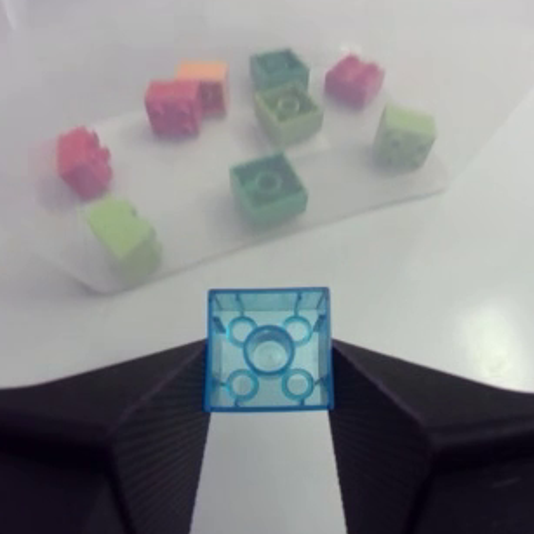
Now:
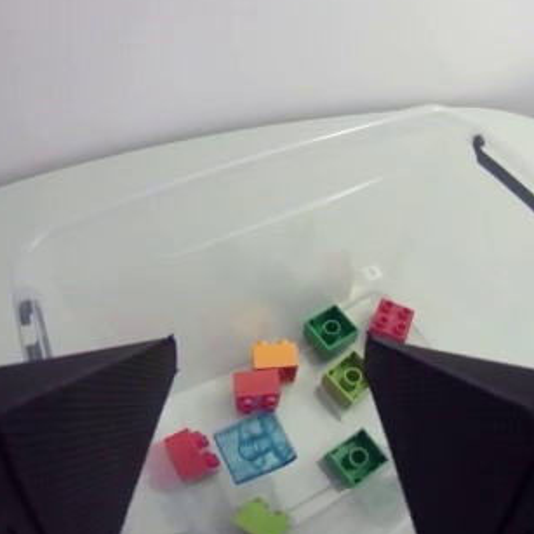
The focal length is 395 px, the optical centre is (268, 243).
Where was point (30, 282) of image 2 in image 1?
out of view
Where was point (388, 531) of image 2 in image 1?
hidden
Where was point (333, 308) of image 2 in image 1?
[286, 50]
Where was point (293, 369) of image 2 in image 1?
[219, 91]
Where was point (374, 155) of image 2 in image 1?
out of view
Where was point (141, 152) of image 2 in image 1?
out of view
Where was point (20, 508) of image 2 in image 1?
on the gripper
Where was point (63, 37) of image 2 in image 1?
out of view
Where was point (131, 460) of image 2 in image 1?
on the gripper
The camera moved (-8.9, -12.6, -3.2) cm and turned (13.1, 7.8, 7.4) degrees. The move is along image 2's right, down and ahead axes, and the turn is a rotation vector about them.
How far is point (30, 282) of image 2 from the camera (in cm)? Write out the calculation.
Match in image 1: out of view, so can't triangulate
Depth ≈ 13.5 cm
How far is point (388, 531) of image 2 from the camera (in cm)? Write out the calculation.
Match in image 1: hidden, so can't triangulate
Depth ≈ 21.6 cm
